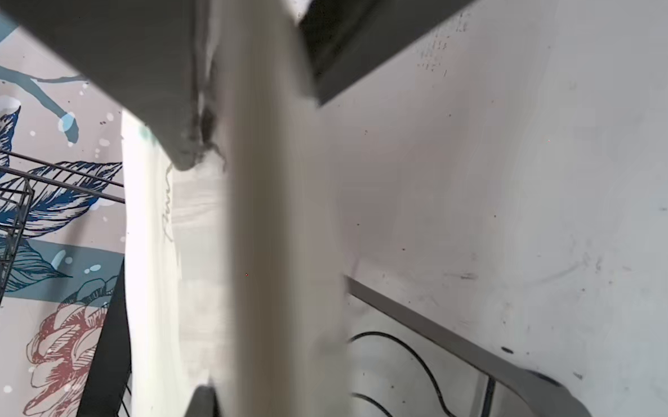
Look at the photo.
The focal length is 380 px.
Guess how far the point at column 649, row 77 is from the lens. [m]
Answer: 0.203 meters.
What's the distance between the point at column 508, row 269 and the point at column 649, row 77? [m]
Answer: 0.101 meters.
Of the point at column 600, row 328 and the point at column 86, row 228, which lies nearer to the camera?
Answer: The point at column 600, row 328.
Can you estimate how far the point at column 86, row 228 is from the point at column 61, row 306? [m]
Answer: 0.118 meters.
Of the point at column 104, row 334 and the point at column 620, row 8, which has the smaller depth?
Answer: The point at column 620, row 8.
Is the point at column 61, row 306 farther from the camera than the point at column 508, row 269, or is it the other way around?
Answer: The point at column 61, row 306.
